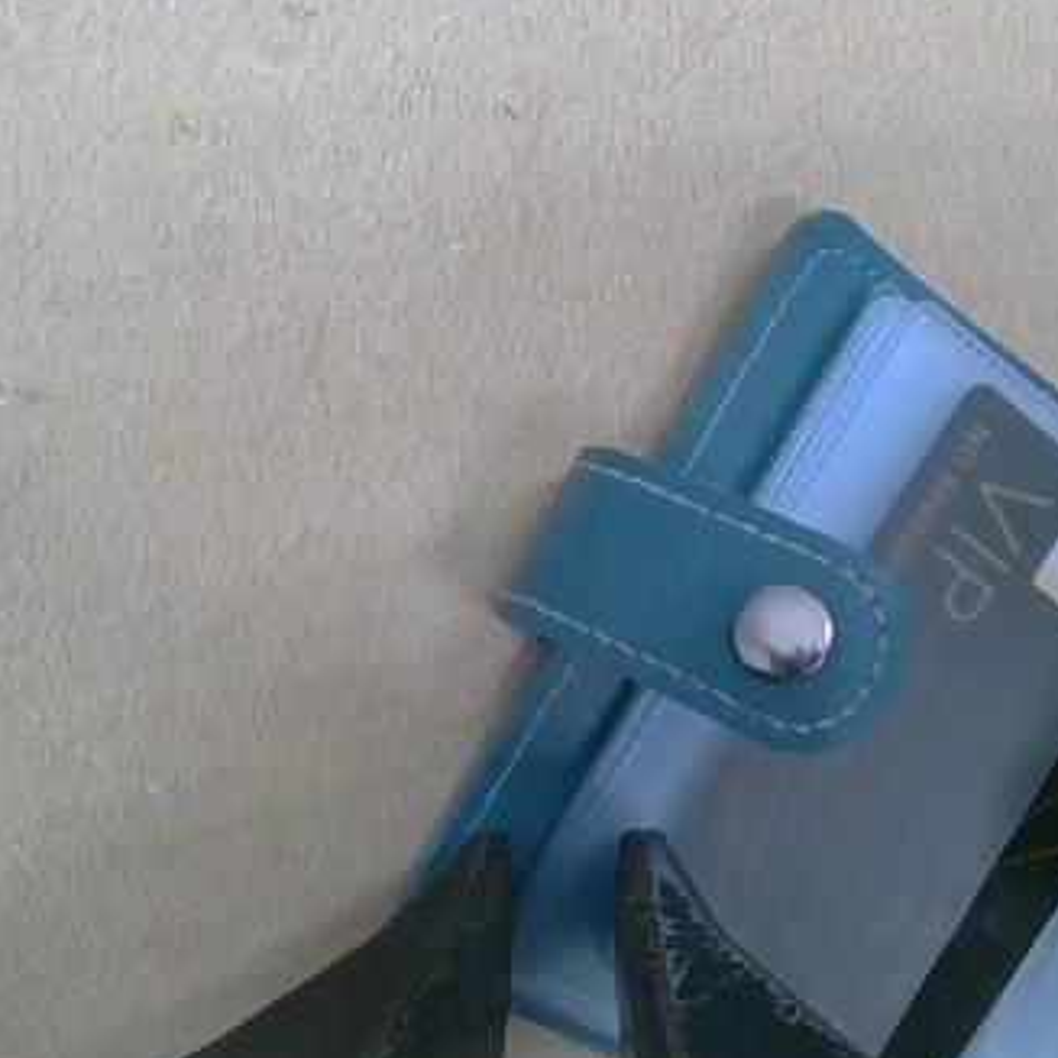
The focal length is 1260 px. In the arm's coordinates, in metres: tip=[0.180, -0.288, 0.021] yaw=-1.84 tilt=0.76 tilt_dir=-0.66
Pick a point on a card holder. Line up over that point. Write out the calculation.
Card holder: at (813, 467)
Where the gripper would land: (558, 858)
Offset right in the picture ≈ 0.030 m
Offset up in the picture ≈ 0.046 m
Picture right, in the arm's axes = (cos(yaw), sin(yaw)) = (cos(-1.84), sin(-1.84)) = (-0.266, -0.964)
Picture up, in the arm's axes = (-sin(yaw), cos(yaw)) = (0.964, -0.266)
Move = offset right × picture right + offset up × picture up = 0.030 × (-0.266, -0.964) + 0.046 × (0.964, -0.266) = (0.036, -0.041) m
New position = tip + move = (0.180, -0.288) + (0.036, -0.041) = (0.216, -0.329) m
Distance to move = √(0.036² + (-0.041)²) = 0.055 m
Already lined up (within 0.02 m)? 0.055 ≥ 0.02, so no
